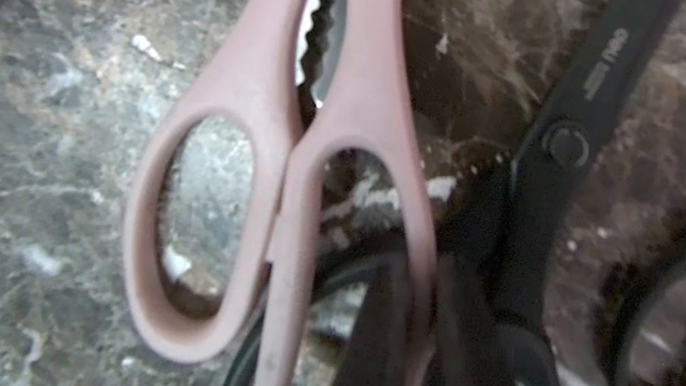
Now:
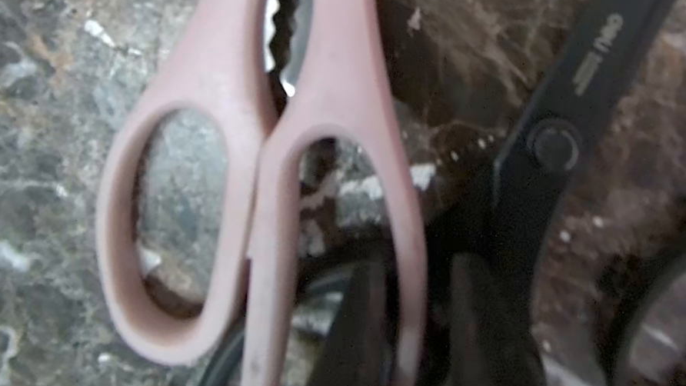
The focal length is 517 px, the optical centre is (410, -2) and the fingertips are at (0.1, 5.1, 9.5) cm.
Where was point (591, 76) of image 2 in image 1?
[599, 83]
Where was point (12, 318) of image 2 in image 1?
[38, 322]
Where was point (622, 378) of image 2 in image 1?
[622, 379]
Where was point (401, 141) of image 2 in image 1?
[420, 152]
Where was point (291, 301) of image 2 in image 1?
[308, 300]
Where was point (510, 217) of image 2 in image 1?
[523, 215]
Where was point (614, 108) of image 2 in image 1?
[618, 126]
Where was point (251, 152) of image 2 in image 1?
[278, 159]
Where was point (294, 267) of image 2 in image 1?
[312, 268]
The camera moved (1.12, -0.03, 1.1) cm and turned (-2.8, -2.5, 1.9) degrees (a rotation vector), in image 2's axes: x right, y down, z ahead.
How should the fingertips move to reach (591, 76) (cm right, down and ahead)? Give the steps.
Same point in image 1: (599, 83)
Lens distortion: small
Corrected for the turn = (599, 83) rotated by (2.8, 2.5, -1.9) degrees = (626, 52)
Shift in x = 626 − 591 = 35 px
Pixels from centre = 626 − 410 = 216 px
Depth = (focal length × move right − pixels from centre × move ahead) / shift = (517 × 1.12 − 216 × 1.1) / 35 = (579.04 − 237.6) / 35 = 341.44 / 35 = 9.8 cm
Right of the camera = (x − centre x) × depth / focal length = (591 − 410) × 9.8 / 517 = 3.4 cm
Down from the camera = (y − centre y) × depth / focal length = (76 − (-2)) × 9.8 / 517 = 1.5 cm
From the fingertips = (right, down, depth) − fingertips = (3.4, 1.5, 9.8) − (0.1, 5.1, 9.5) = (3.3, -3.6, 0.3) cm
Between the fingers? no
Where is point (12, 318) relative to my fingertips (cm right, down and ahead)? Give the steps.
Same point in image 1: (38, 322)
Lens distortion: small
Corrected for the turn = (38, 322) rotated by (2.8, 2.5, -1.9) degrees = (91, 290)
Shift in x = 91 − 12 = 79 px
Pixels from centre = 91 − 410 = -319 px
Depth = (focal length × move right − pixels from centre × move ahead) / shift = (517 × 1.12 − (-319) × 1.1) / 79 = (579.04 − (-350.9)) / 79 = 929.94 / 79 = 11.8 cm
Right of the camera ≈ -9.1 cm
Down from the camera ≈ 6.8 cm
From the fingertips = (right, down, depth) − fingertips = (-9.1, 6.8, 11.8) − (0.1, 5.1, 9.5) = (-9.2, 1.7, 2.3) cm
Between the fingers? no
